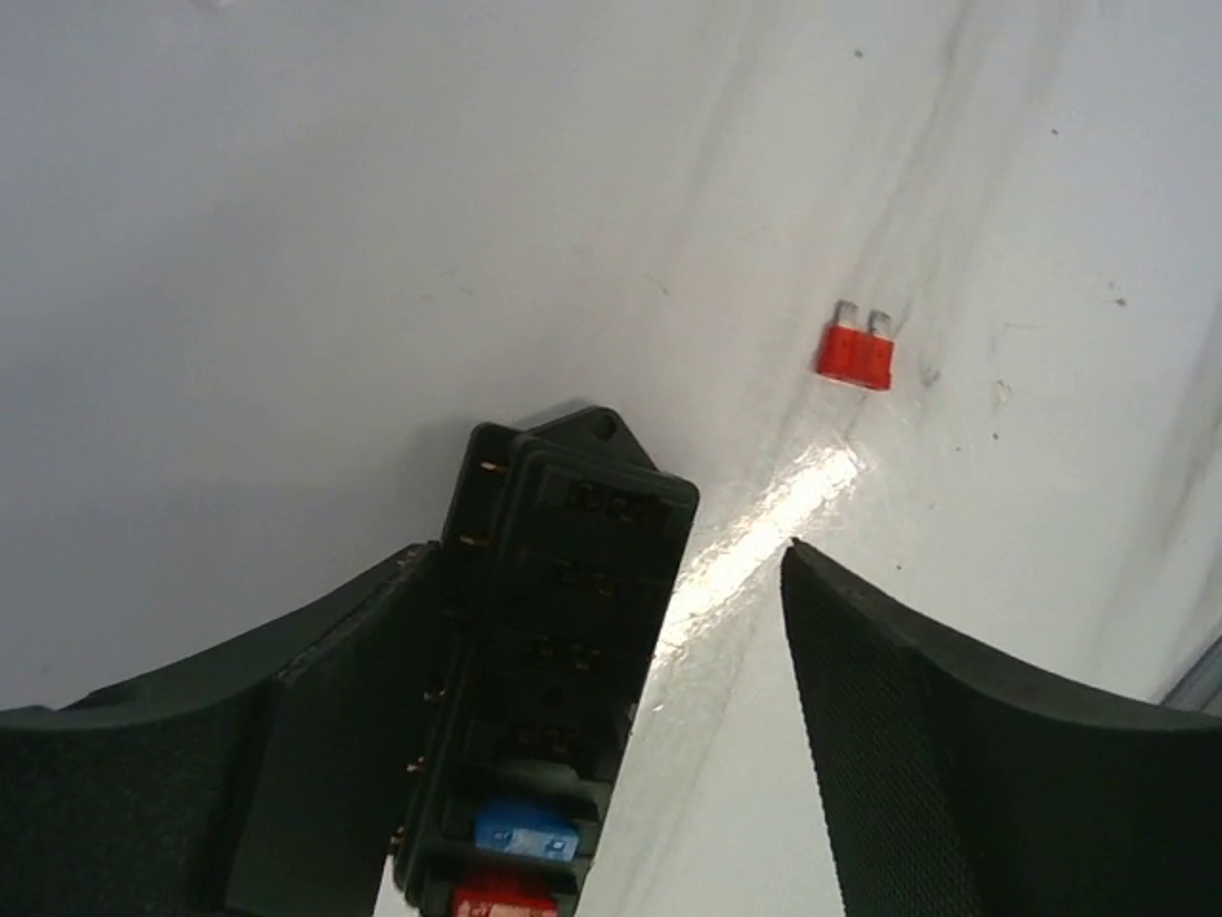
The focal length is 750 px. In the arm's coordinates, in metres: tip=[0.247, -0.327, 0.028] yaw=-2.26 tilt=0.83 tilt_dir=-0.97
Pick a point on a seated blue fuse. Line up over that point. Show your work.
Seated blue fuse: pixel (510, 826)
Going straight down, the gripper lands at: (579, 551)
Error right in the image ~ -0.017 m
Error up in the image ~ -0.046 m
Image right, in the arm's axes = (cos(yaw), sin(yaw)) = (cos(-2.26), sin(-2.26)) = (-0.636, -0.772)
Image up, in the arm's axes = (-sin(yaw), cos(yaw)) = (0.772, -0.636)
Move = error right * image right + error up * image up = -0.017 * (-0.636, -0.772) + (-0.046) * (0.772, -0.636) = (-0.025, 0.042) m
Target = tip + move = (0.247, -0.327) + (-0.025, 0.042) = (0.222, -0.285) m
Distance to move = sqrt((-0.025)**2 + 0.042**2) = 0.049 m
Lined up before moving (within 0.02 m)? 0.049 >= 0.02, so no
